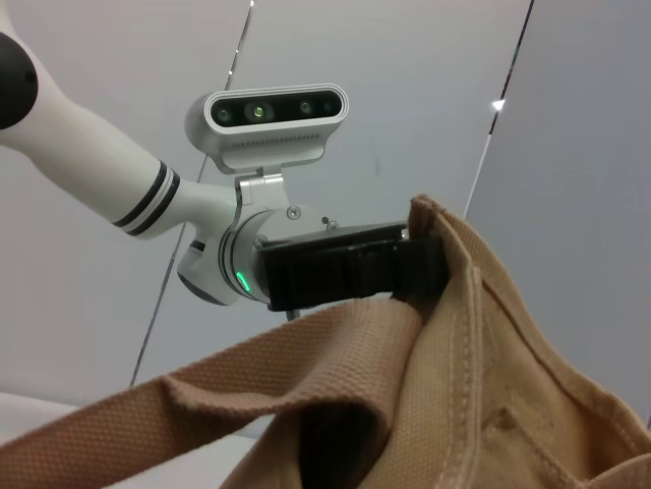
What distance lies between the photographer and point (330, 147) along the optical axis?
2.910 ft

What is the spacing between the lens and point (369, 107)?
898 millimetres

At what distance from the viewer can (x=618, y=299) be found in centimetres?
68.6

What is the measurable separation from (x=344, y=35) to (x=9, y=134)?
579 mm

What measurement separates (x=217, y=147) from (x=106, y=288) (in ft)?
1.798

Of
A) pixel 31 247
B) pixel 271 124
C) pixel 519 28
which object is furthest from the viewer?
pixel 519 28

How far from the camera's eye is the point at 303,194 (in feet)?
2.899

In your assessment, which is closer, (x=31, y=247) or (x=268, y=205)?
(x=268, y=205)

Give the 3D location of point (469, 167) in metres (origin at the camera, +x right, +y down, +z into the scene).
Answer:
(0.215, -0.123, 0.969)

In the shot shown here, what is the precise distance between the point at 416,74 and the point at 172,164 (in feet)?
1.246

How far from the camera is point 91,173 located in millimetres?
417

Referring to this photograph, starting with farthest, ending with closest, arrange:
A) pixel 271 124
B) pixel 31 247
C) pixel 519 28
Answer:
pixel 519 28 > pixel 31 247 > pixel 271 124

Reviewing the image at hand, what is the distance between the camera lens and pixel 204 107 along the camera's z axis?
304mm

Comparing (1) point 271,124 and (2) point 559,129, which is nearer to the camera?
(1) point 271,124

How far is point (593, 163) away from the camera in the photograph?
77.6 cm

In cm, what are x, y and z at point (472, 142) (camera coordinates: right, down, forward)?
(21.8, -16.2, 96.4)

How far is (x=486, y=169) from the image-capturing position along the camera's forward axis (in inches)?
37.64

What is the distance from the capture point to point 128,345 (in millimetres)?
825

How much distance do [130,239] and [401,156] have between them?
1.332 ft

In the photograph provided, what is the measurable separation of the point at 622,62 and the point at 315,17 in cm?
40.2

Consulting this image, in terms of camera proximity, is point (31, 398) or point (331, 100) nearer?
point (331, 100)

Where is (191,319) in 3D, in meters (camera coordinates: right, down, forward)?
(-0.195, 0.101, 0.853)

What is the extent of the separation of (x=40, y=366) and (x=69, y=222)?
18.6 cm
